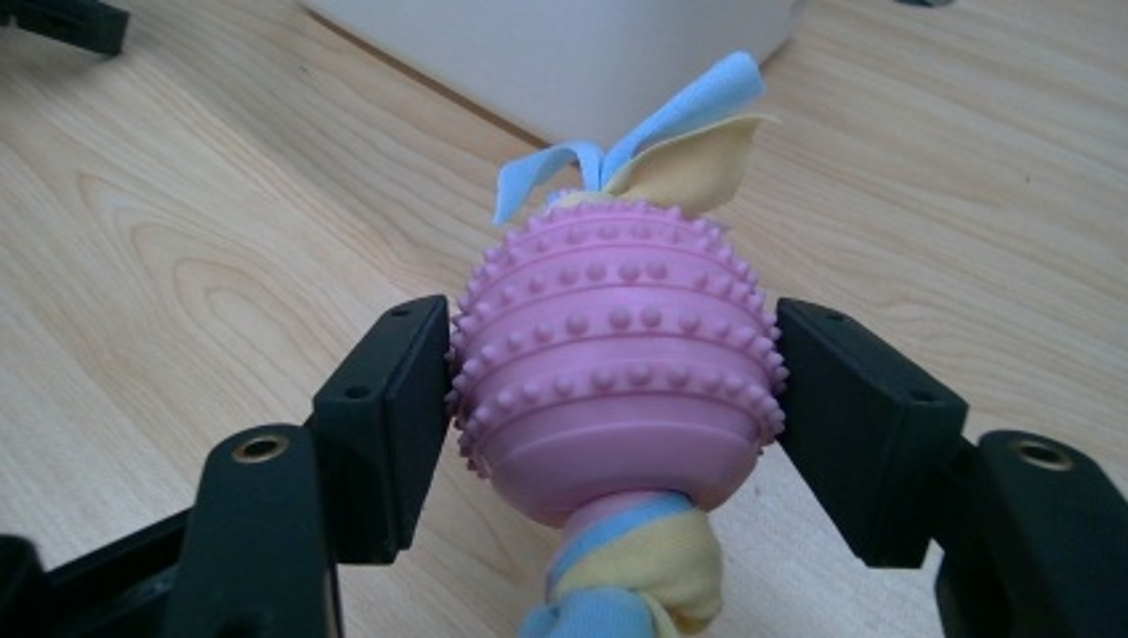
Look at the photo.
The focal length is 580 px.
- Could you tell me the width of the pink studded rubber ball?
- A gripper closing on the pink studded rubber ball needs an opening of about 4.8 cm.
